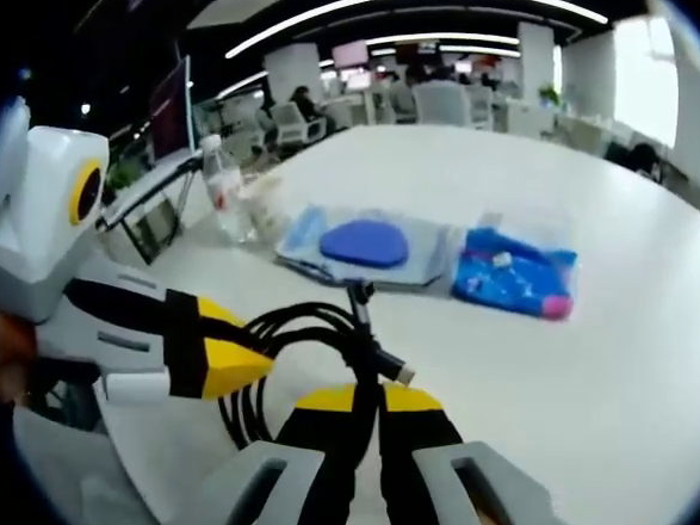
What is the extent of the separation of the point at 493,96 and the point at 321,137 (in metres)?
2.153

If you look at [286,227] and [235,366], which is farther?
[286,227]

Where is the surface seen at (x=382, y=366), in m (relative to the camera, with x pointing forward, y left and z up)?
(0.115, -0.015, -0.051)

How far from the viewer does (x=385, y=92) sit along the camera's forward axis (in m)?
2.191

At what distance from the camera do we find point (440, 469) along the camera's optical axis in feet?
0.146

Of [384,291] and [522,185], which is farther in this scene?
[522,185]

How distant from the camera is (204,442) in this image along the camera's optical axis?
15.3cm

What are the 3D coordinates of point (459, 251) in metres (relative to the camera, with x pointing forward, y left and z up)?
(0.235, -0.109, 0.012)

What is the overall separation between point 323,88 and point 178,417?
488.5cm

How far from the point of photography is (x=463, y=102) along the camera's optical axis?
152.6 cm

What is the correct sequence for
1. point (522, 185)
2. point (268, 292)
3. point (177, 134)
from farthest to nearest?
point (177, 134)
point (522, 185)
point (268, 292)

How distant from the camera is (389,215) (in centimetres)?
33.7

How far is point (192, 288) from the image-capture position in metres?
0.322

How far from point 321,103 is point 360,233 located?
11.645 ft

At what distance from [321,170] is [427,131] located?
1.448ft

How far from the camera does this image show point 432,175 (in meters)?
0.455

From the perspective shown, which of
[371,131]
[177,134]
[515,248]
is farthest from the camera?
[371,131]

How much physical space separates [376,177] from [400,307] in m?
0.332

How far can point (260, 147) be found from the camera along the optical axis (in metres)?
3.406

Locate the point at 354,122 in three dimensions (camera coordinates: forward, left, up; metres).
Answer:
(3.336, -0.043, 2.074)

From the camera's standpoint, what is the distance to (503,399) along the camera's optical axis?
0.476 ft

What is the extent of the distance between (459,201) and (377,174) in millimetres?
192

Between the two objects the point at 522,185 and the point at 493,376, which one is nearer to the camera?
the point at 493,376
